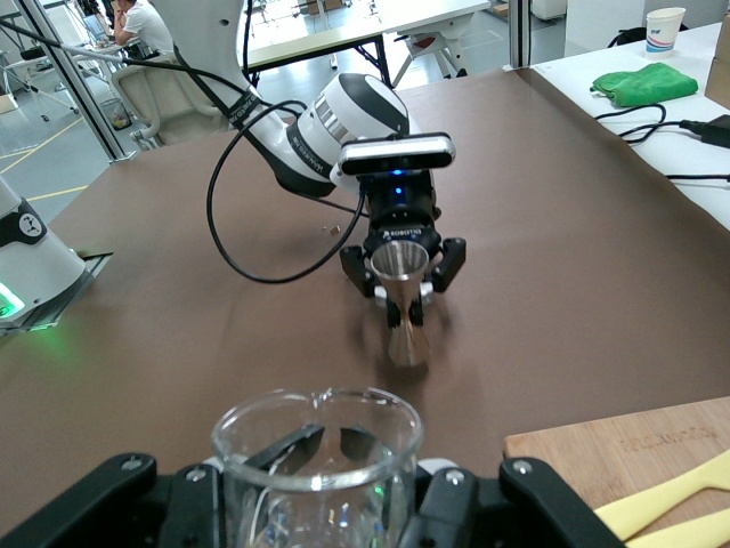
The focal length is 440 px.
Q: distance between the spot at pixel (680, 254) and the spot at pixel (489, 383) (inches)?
11.3 in
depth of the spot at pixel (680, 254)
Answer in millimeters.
508 mm
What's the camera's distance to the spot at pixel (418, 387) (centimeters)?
44.2 cm
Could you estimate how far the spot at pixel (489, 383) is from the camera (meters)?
0.428 m
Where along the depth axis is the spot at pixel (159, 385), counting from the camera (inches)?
20.5 in
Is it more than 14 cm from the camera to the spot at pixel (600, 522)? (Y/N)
N
